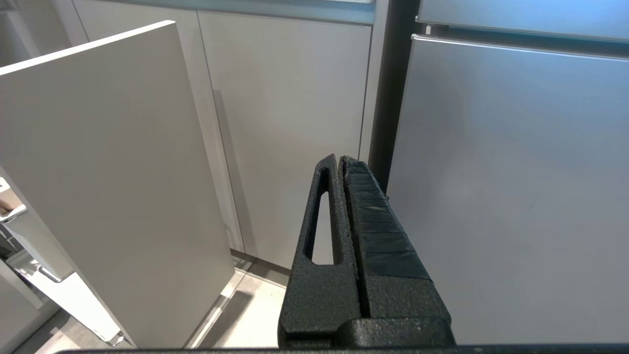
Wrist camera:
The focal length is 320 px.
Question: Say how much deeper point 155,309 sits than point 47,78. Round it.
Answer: 0.27m

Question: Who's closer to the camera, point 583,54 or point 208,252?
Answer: point 583,54

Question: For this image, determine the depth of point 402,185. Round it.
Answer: 0.47m

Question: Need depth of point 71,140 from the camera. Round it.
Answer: 0.40m

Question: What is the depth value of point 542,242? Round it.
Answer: 0.44m

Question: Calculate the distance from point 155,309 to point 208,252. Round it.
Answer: 0.17m

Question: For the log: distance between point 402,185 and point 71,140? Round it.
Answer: 0.45m

